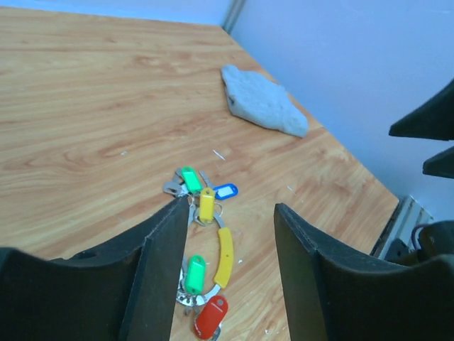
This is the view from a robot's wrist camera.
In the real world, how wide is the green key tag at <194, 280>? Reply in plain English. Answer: Something like 2.1 cm.
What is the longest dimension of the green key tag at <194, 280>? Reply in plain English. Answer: It comes to about 4.6 cm.
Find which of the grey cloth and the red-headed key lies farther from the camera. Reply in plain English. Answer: It's the grey cloth.
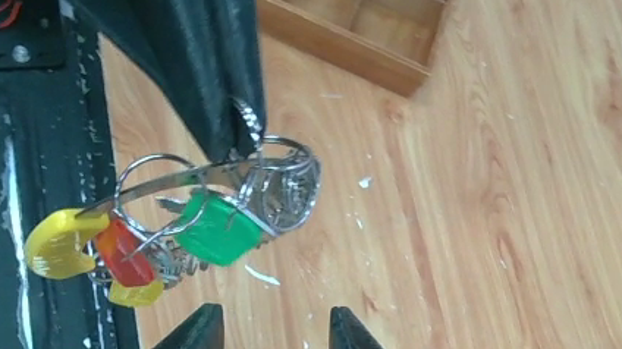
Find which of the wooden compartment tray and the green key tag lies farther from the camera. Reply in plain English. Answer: It's the wooden compartment tray.
